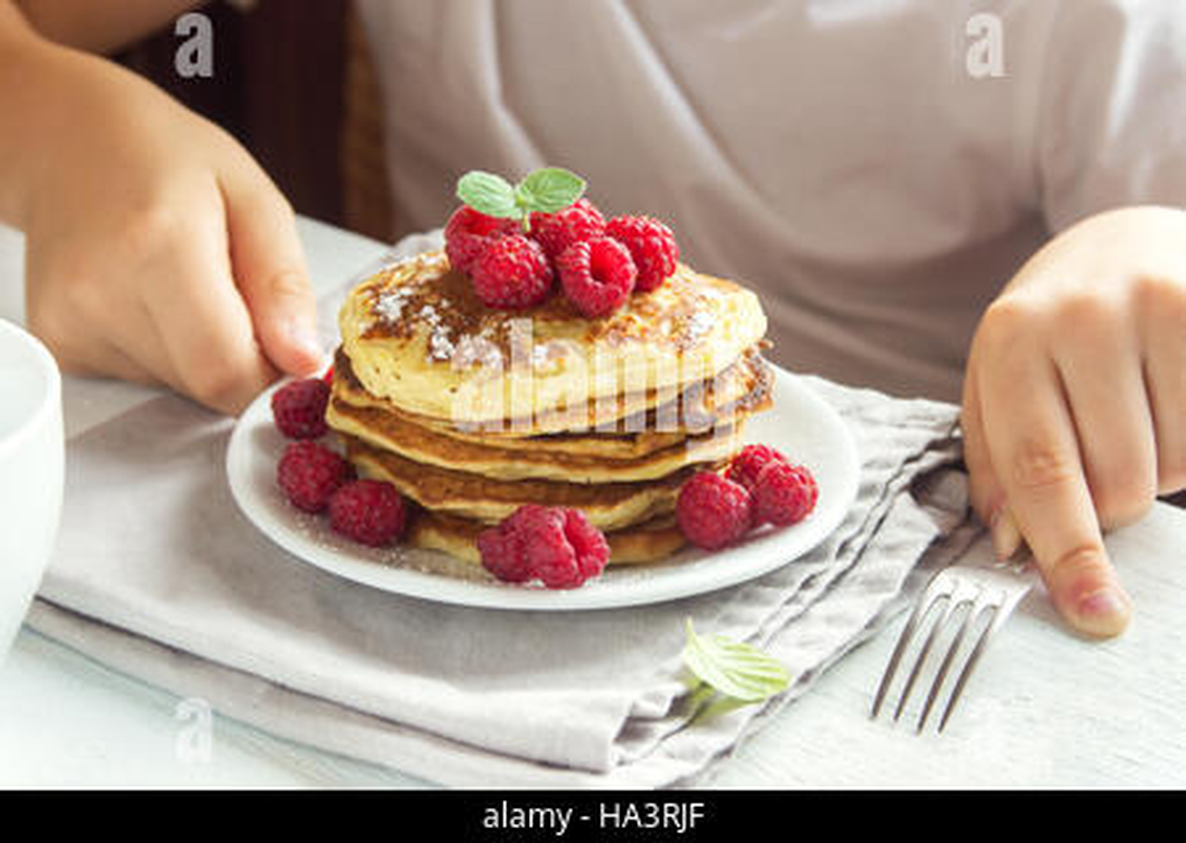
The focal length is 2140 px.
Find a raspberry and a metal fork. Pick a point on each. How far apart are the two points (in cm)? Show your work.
Raspberry: pixel (544, 546), depth ≈ 50.8 cm
Metal fork: pixel (952, 599), depth ≈ 53.0 cm
Offset in the image plane ≈ 10.2 cm
Depth offset = 53.0 - 50.8 = 2.2 cm
Straight-line distance = √(offset in the image plane² + depth offset²) = √(10.2² + 2.2²) = 10.4 cm
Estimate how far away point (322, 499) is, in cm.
54.8
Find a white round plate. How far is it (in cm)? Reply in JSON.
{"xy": [618, 583], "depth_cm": 52.0}
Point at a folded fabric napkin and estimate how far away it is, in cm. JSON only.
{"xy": [441, 657], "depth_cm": 50.8}
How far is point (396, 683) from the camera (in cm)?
49.2
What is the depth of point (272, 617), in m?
0.518
